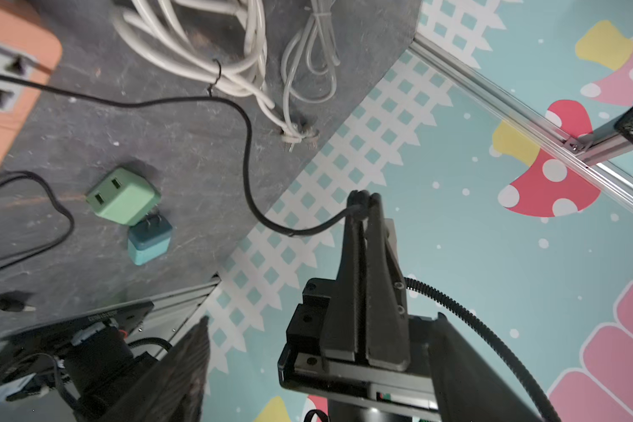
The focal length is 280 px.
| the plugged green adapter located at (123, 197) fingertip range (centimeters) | 24 |
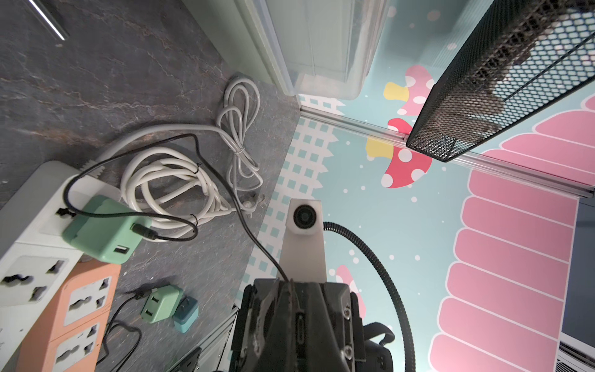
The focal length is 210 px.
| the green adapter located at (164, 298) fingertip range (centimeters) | 33 |
